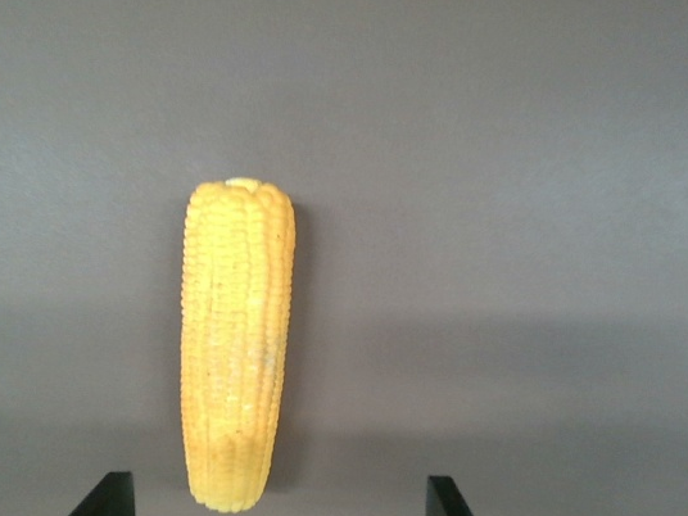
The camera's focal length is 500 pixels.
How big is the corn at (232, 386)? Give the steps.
Real span: about 15.3 cm
Endpoints: (227, 511), (242, 179)
Span in the image = sqrt((242 - 227)^2 + (511 - 179)^2) = 332 px
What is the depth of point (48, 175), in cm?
24.9
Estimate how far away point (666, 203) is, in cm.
25.3
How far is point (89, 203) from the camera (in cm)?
25.1
